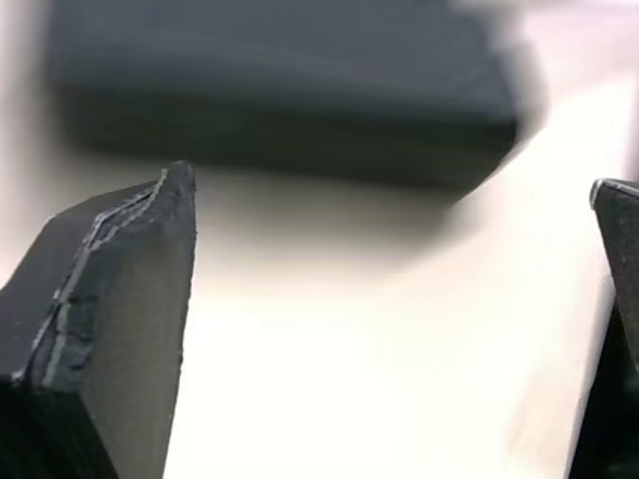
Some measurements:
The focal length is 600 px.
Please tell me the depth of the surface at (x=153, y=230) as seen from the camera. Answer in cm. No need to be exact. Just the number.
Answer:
7
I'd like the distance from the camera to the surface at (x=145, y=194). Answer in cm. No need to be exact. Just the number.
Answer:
8
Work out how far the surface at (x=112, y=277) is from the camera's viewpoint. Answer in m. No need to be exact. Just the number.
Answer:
0.06
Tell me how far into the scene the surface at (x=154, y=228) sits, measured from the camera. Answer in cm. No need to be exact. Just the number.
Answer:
8
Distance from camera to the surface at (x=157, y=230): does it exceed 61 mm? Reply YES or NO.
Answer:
YES.
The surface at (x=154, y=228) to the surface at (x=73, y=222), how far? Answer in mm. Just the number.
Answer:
9
